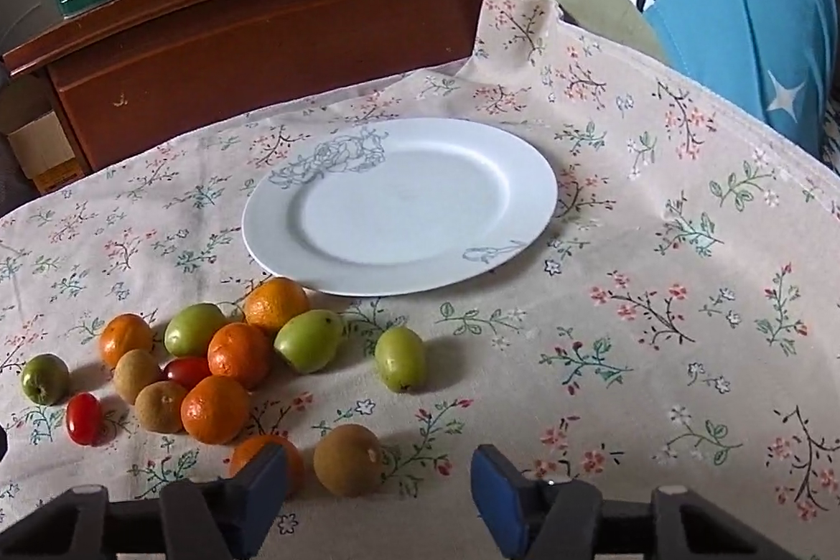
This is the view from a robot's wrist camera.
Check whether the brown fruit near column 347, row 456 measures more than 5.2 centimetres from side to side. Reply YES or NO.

NO.

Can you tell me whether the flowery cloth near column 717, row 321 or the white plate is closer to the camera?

flowery cloth

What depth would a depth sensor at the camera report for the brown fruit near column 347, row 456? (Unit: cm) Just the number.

19.9

